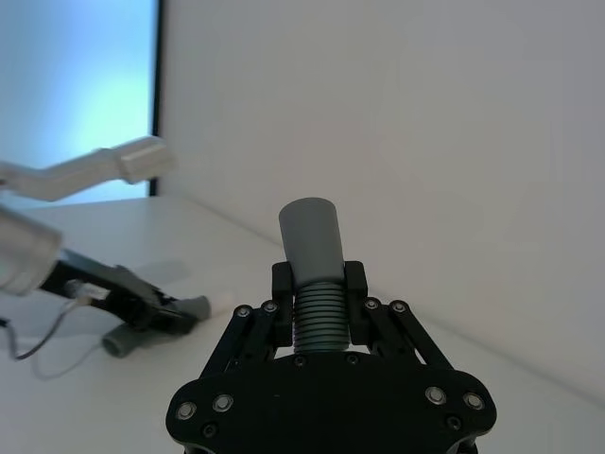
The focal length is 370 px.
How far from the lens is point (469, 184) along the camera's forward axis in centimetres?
38.0

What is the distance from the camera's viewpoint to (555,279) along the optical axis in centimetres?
34.1

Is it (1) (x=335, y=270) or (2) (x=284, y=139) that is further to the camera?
(2) (x=284, y=139)

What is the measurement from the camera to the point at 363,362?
11.7cm

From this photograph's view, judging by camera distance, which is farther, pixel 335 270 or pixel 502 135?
pixel 502 135

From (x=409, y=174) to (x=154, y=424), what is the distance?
0.340 meters

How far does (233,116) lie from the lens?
1.957ft

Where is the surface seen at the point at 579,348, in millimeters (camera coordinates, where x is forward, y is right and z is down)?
(334, 251, 111)

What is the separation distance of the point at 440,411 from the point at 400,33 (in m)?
0.416

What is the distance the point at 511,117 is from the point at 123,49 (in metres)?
0.706

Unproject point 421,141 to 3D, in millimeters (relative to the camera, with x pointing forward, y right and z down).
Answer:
(407, 128, -94)

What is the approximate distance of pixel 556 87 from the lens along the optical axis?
325 mm

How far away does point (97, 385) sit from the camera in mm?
284

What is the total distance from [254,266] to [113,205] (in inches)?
12.04

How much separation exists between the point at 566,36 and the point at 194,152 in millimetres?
563

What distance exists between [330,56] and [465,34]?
16.7cm

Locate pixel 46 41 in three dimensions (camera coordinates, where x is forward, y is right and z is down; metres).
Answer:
(0.650, -0.455, -0.328)

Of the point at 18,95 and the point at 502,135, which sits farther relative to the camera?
the point at 18,95

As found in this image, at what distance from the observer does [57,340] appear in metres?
0.320

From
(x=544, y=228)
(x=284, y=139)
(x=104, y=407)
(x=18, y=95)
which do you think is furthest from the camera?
(x=18, y=95)

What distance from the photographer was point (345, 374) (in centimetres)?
11.3

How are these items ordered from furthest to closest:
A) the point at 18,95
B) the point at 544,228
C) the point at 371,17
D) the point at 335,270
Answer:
the point at 18,95 > the point at 371,17 > the point at 544,228 > the point at 335,270

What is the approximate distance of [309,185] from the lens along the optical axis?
0.515m
